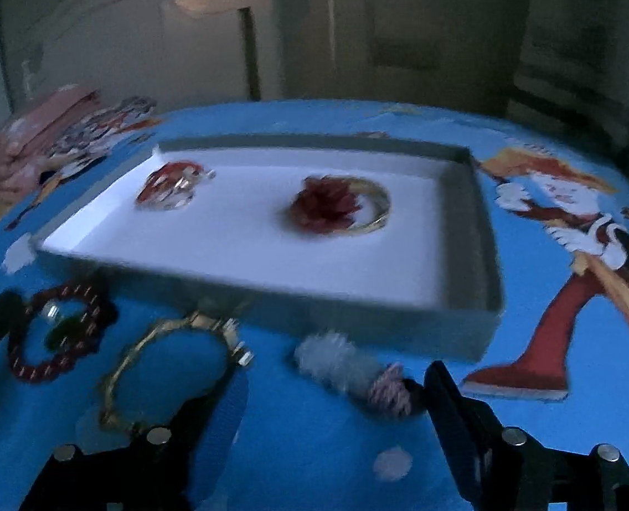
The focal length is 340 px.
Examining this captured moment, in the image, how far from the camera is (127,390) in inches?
5.14

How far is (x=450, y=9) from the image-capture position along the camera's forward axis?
0.66 meters

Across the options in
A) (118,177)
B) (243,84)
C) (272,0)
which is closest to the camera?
(118,177)

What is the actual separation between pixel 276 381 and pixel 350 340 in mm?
36

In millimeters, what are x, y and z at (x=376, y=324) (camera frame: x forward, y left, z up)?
(128, -24, -26)

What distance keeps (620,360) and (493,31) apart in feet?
2.91

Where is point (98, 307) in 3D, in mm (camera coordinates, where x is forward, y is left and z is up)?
(162, 121, -26)

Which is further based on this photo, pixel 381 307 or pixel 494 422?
pixel 381 307

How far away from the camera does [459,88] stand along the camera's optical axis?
0.79m

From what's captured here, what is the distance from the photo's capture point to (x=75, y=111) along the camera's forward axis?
3.261ft

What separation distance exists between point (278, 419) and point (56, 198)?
40.2 centimetres

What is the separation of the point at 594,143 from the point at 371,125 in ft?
1.27

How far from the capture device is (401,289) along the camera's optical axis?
16.6cm

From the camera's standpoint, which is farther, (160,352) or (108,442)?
(160,352)

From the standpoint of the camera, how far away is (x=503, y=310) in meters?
0.11

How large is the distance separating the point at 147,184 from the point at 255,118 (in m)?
0.24

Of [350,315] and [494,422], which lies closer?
[494,422]

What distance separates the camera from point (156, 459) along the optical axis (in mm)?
62

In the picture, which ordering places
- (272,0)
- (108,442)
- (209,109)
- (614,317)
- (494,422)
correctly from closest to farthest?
(494,422) < (108,442) < (614,317) < (209,109) < (272,0)

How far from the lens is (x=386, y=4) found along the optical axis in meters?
0.71

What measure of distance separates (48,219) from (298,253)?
30.4 centimetres

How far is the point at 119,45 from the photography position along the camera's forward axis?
943 millimetres

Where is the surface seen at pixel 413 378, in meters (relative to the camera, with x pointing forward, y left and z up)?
(0.128, -0.040, -0.050)
